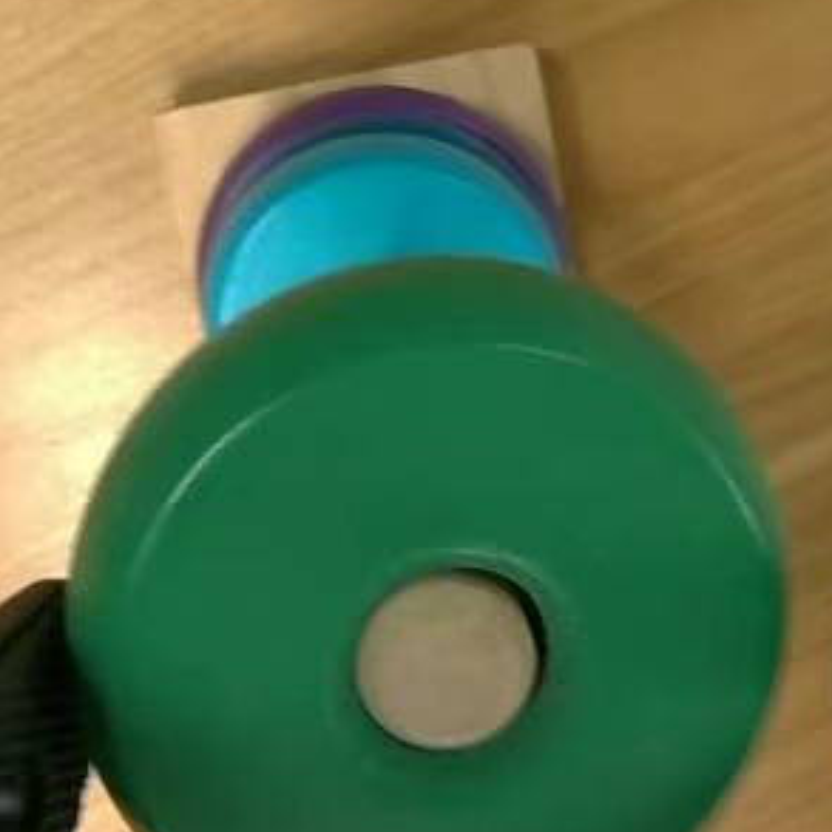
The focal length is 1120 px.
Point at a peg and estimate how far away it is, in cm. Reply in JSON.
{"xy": [444, 663], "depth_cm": 8.5}
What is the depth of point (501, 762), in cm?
8.7
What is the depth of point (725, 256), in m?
0.28
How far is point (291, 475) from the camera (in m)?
0.08
